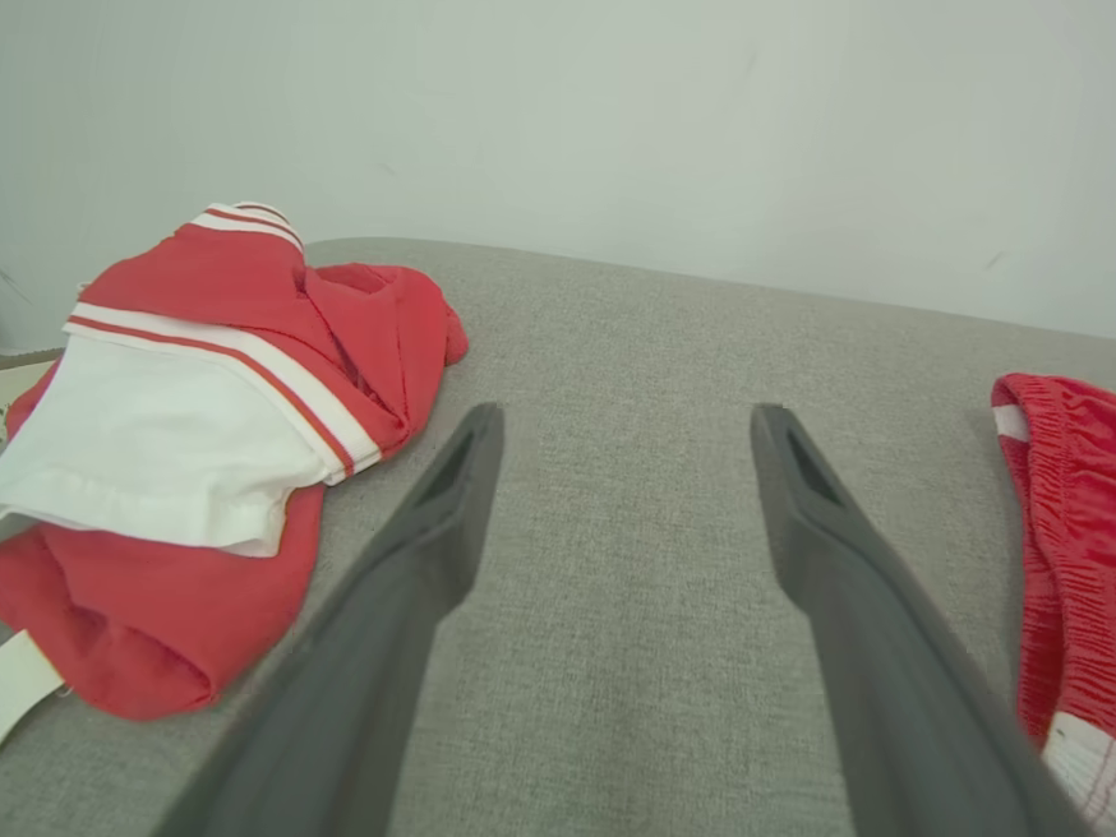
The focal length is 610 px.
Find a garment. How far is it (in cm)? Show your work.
Pixel: (241, 382)
Edge pixels: (50, 660), (313, 269)
Apparent size = √((313 - 50)² + (660 - 269)²) = 471 px
Physical size ≈ 16.7 cm
Distance = focal length · physical size / apparent size = 610 · 16.7 / 471 = 21.6 cm
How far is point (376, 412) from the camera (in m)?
0.228
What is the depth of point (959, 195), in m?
0.514
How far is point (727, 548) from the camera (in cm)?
22.0
